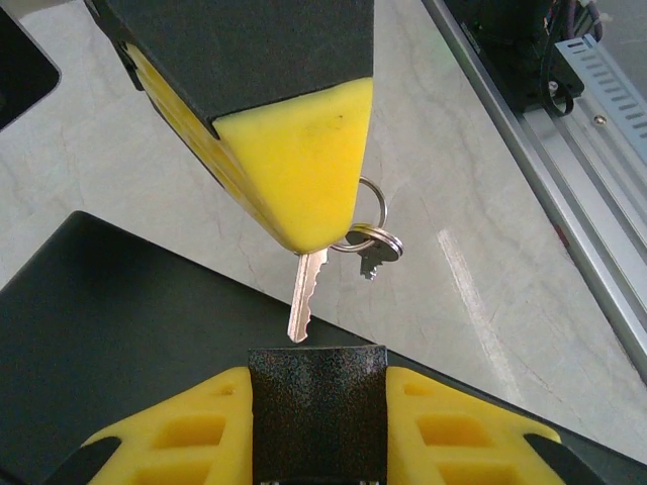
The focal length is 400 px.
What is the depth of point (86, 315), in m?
0.121
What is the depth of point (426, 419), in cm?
6.8
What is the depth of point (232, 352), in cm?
11.9
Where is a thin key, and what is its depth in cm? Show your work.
Pixel: (310, 263)
Edge pixels: (299, 342), (314, 252)
Size in the image = sqrt((314 - 299)^2 + (342 - 252)^2) = 91 px
True size: about 2.2 cm
Depth = focal length * true size / size in the image = 400 * 2.2 / 91 = 9.7 cm
